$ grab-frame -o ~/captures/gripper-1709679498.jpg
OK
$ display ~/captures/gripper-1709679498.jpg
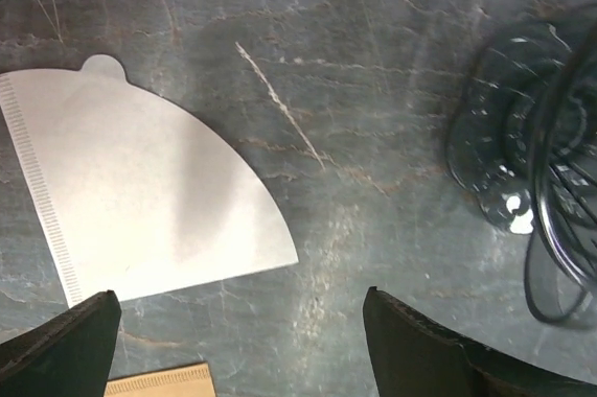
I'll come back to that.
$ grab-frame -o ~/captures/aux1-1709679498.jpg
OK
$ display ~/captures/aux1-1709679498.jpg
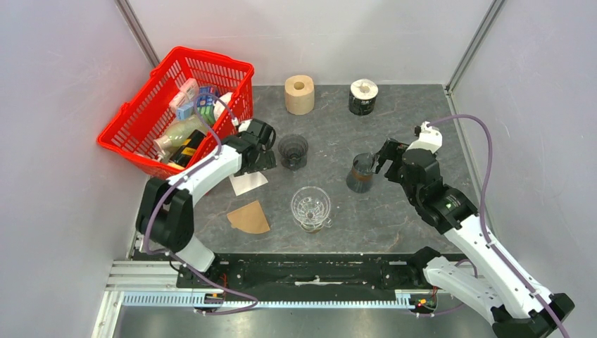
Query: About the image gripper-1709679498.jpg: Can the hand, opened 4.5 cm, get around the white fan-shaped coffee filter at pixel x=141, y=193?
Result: no
